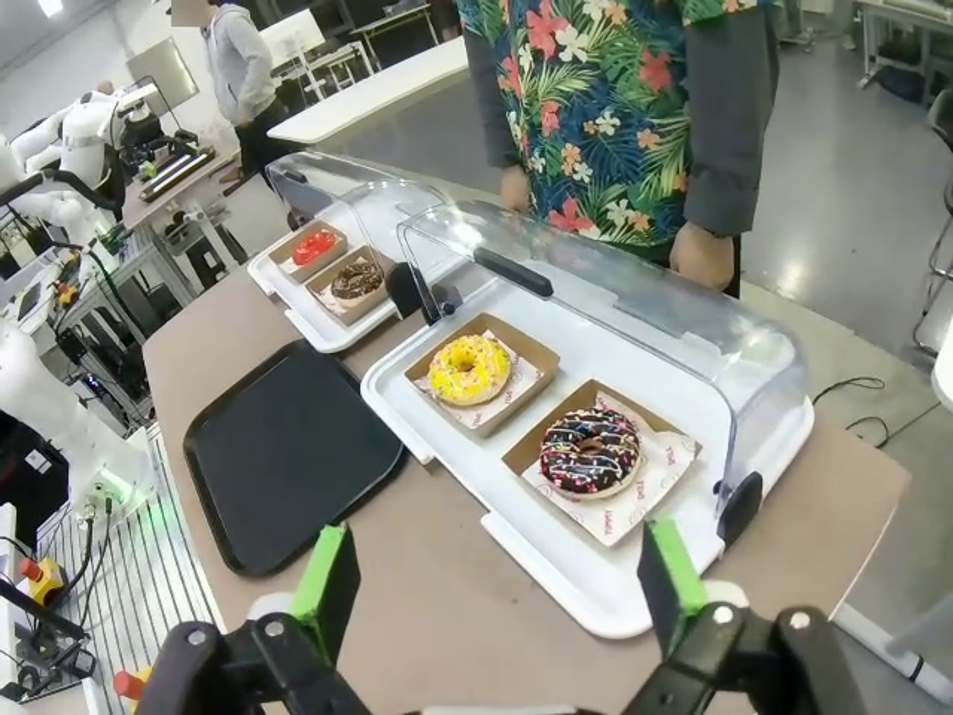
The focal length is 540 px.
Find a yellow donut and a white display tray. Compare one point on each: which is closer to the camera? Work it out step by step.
Yellow donut: pixel (468, 373), depth ~ 61.8 cm
White display tray: pixel (590, 580), depth ~ 42.5 cm
Depths: 42.5 < 61.8
Closer: white display tray
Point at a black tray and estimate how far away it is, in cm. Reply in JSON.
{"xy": [286, 453], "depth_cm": 64.8}
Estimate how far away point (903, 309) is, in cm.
146.0
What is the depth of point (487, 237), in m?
0.497
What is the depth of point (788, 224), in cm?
196.0
